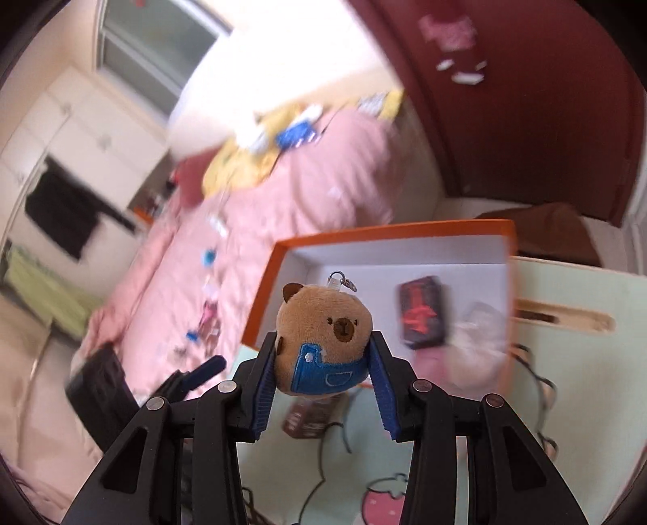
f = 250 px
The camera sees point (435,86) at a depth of 0.489 meters.
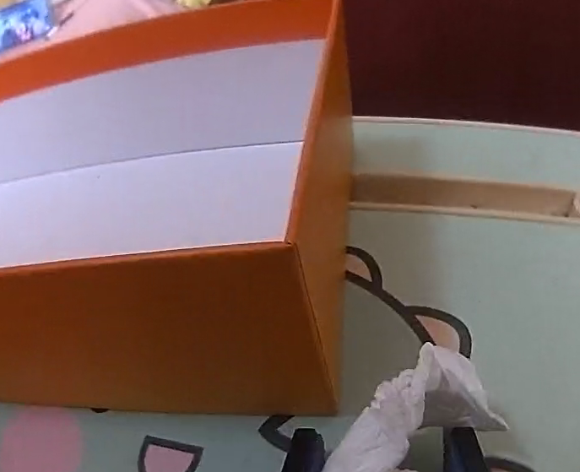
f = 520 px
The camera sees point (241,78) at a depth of 0.197 meters.
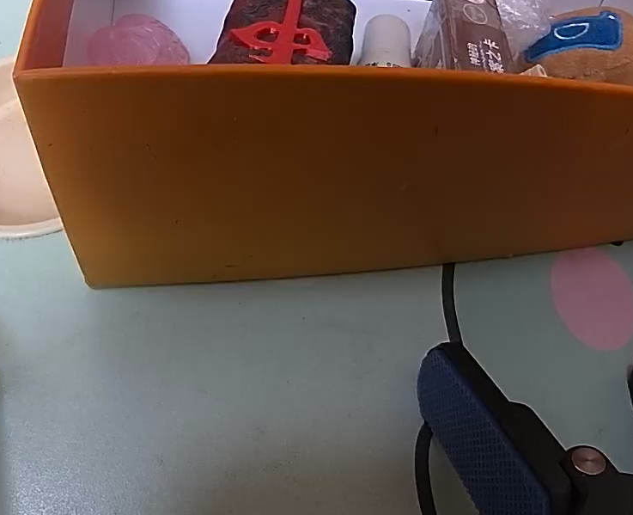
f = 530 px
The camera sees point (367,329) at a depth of 0.128 meters.
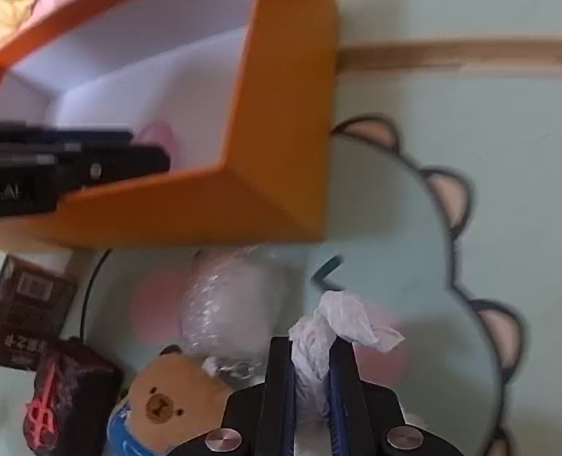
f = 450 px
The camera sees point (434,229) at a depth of 0.149 meters.
